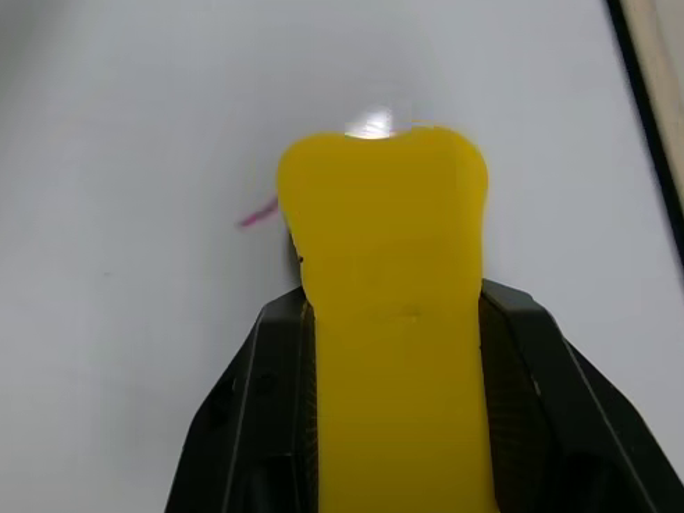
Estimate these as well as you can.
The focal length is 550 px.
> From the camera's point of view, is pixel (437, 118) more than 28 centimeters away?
no
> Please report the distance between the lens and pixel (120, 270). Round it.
roughly 11 centimeters
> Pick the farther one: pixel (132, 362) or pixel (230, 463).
pixel (132, 362)
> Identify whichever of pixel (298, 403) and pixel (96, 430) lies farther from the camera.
pixel (96, 430)
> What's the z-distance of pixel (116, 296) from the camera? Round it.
roughly 11 centimeters
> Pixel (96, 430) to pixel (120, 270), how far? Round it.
roughly 3 centimeters
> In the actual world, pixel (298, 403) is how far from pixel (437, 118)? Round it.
roughly 7 centimeters
